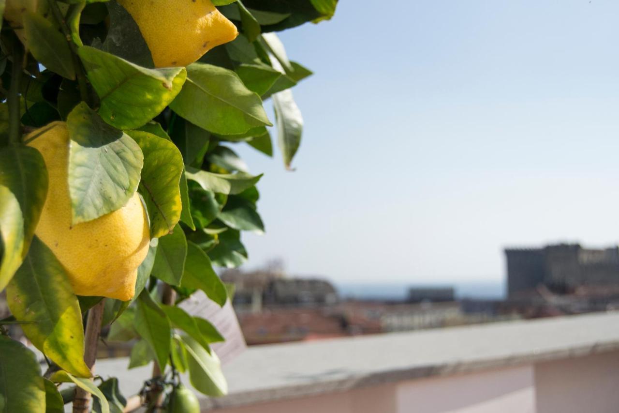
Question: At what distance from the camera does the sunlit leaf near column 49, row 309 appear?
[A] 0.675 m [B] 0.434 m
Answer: [B]

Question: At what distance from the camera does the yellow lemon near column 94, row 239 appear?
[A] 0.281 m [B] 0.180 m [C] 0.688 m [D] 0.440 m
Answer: [D]

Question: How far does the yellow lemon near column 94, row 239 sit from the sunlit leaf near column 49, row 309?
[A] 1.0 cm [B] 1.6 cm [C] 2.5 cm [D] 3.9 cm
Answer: [D]

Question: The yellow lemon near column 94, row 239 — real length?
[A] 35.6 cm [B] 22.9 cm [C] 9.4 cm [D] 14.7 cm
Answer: [C]

